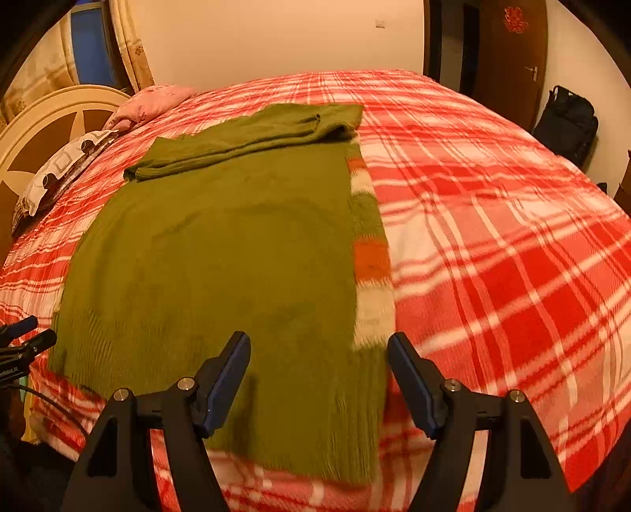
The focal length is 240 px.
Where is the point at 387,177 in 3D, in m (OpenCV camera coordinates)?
(0.069, -0.092, 0.223)

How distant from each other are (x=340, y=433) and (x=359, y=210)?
0.157m

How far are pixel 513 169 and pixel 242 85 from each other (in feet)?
4.111

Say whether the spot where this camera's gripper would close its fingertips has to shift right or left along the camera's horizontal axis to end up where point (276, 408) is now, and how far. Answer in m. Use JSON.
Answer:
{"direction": "left", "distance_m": 0.023}

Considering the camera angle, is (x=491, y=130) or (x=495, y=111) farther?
(x=495, y=111)

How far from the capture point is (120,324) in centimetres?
15.3

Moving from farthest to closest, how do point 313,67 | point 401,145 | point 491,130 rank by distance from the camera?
point 313,67 > point 491,130 > point 401,145

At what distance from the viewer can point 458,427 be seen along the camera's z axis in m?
0.051

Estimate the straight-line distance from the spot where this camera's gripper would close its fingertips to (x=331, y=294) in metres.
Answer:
0.030

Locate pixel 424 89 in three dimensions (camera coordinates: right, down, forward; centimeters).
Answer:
(36.5, -61.8, 59.4)

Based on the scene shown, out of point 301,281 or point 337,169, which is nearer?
point 301,281

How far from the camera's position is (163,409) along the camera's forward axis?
0.057m

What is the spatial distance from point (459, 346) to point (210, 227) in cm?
20.9

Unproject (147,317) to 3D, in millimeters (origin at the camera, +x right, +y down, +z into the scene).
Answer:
(-135, 38, 155)

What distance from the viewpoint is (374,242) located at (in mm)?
166

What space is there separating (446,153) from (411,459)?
0.333 metres

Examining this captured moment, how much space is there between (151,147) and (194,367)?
1.597 ft

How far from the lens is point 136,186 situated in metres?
0.298

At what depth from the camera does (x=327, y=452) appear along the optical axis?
0.097 m

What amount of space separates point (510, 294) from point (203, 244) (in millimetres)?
232

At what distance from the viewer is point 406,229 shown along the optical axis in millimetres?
172

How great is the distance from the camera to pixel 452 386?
69 millimetres

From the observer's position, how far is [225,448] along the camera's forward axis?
10.4 centimetres

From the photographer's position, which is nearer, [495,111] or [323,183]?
[323,183]

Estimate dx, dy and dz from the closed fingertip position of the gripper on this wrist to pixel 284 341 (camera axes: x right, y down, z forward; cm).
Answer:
(-2.1, 0.5, 0.7)

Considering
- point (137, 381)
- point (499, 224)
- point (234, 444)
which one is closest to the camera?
point (234, 444)

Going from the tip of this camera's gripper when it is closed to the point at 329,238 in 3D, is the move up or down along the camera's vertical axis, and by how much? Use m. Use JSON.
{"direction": "up", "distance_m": 0.059}
